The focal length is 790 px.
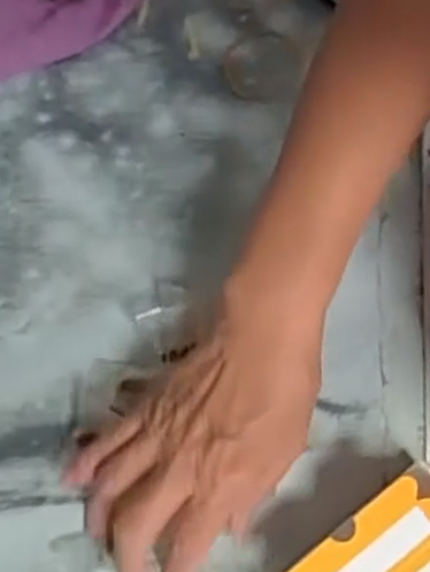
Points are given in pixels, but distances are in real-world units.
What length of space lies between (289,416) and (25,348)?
6.79 inches

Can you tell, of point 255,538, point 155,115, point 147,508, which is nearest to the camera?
point 147,508

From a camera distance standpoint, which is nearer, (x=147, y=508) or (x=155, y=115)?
(x=147, y=508)

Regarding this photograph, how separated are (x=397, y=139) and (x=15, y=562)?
29.9cm

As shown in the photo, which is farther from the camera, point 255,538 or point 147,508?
point 255,538

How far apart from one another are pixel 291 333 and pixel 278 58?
0.222m

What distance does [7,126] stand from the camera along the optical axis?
1.707 feet

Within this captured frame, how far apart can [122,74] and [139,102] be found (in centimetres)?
2.5

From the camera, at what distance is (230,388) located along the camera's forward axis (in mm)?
383

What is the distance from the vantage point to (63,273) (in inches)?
19.23

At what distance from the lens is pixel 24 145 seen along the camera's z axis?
51.6 centimetres

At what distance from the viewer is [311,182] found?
1.272 ft

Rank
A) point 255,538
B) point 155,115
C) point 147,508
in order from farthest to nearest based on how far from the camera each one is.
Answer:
point 155,115 → point 255,538 → point 147,508

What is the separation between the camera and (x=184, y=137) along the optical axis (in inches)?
19.96

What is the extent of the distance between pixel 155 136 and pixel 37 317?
0.134 meters

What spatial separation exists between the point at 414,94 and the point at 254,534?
247 mm

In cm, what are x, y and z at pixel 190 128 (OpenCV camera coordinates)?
(-1.5, -10.1, 50.8)

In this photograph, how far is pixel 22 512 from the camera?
44.9 cm

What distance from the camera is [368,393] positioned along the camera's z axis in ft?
1.474

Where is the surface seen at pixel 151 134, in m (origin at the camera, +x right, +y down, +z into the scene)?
(-0.039, -0.096, 0.510)

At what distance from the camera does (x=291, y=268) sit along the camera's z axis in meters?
0.385

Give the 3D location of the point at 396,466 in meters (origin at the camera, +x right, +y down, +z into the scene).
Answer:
(0.100, 0.100, 0.431)
